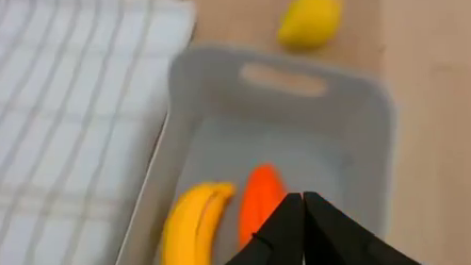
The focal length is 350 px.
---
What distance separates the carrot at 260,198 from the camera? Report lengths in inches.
approx. 9.1 inches
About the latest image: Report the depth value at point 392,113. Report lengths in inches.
approx. 7.9 inches
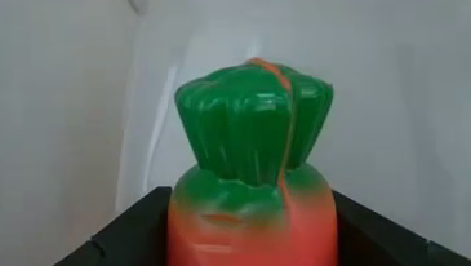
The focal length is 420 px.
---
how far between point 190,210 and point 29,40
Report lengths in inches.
approx. 1.9 inches
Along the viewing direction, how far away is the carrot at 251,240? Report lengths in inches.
approx. 3.0 inches
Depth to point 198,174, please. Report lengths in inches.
approx. 3.3 inches
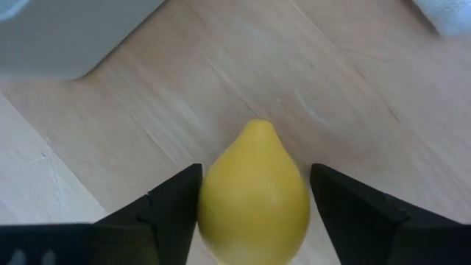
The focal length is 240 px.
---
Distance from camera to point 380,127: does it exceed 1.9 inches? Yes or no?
yes
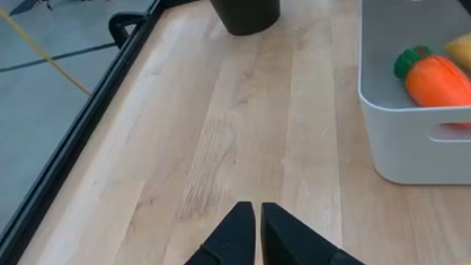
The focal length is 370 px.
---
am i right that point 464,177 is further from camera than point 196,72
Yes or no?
no
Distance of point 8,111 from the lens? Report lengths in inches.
approx. 103.2 inches
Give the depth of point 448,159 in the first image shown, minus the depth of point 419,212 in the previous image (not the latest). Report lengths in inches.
8.4 inches
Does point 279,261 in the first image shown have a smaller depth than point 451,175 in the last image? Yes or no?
yes
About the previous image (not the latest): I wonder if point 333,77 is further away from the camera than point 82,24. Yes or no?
yes
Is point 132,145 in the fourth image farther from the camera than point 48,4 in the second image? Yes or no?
yes
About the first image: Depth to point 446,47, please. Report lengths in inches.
approx. 12.3 inches
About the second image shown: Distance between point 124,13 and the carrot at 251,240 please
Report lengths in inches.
approx. 3.3 inches
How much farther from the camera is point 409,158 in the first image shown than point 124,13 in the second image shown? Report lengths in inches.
5.9 inches
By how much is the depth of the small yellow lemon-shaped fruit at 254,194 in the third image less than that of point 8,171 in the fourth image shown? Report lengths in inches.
77.2 inches
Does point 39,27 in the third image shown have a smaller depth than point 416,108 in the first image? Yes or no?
yes
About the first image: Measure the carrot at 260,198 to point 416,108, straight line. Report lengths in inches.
approx. 6.8 inches
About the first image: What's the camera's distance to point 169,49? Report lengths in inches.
approx. 11.7 inches
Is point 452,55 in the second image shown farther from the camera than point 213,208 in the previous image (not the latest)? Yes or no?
yes
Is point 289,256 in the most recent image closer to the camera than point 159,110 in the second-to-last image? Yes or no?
yes
